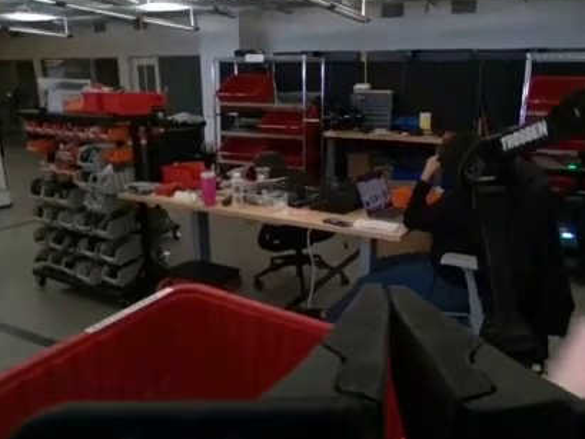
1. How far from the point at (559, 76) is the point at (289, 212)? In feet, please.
Approx. 11.2 ft
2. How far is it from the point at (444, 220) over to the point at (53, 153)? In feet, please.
Approx. 9.2 ft
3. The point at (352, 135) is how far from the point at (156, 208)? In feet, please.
Approx. 7.5 ft
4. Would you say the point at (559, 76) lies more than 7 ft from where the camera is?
Yes
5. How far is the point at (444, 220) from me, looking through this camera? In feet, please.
Approx. 6.5 ft
